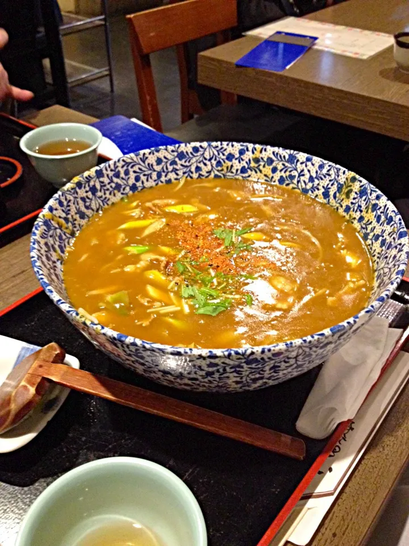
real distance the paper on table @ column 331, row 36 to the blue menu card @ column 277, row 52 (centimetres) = 14
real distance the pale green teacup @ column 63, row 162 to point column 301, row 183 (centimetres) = 27
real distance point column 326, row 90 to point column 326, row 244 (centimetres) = 38
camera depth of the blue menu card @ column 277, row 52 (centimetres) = 112
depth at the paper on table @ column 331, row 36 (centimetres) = 120
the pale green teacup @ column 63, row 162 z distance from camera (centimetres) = 81
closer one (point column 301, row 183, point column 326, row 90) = point column 301, row 183
